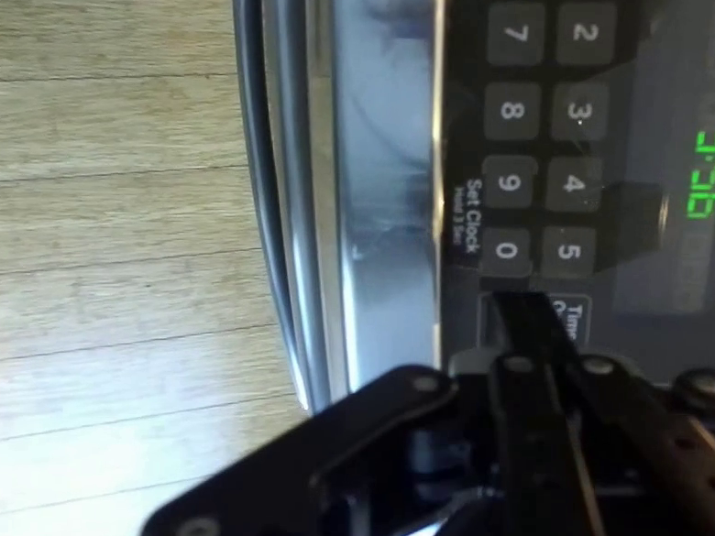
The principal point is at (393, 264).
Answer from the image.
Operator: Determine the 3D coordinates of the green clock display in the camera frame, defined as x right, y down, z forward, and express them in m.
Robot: [0.085, -0.023, 0.179]
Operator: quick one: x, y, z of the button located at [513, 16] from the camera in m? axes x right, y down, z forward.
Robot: [0.029, -0.061, 0.166]
